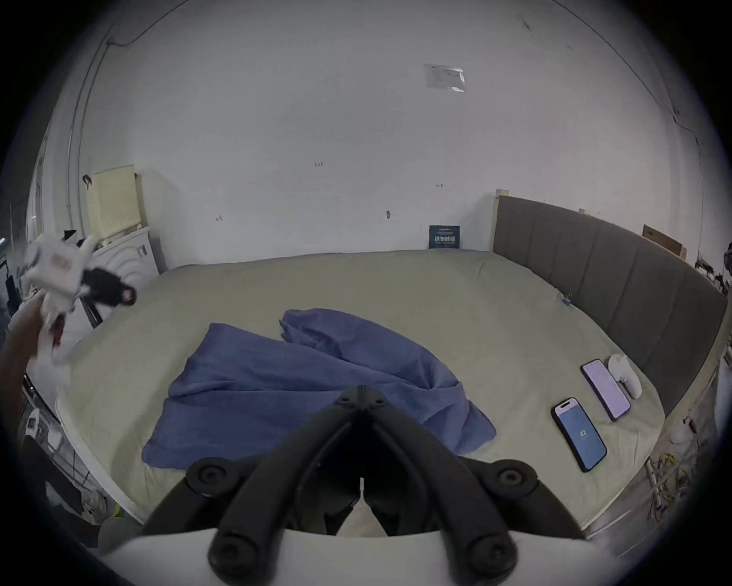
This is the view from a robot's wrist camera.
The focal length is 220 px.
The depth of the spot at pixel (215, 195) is 97.6 centimeters.
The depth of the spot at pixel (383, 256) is 100.9 centimeters.
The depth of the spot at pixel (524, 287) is 60.4 centimeters.
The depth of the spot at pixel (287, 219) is 105.8 centimeters.
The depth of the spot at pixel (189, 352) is 42.6 centimeters.
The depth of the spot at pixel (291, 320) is 52.1 centimeters.
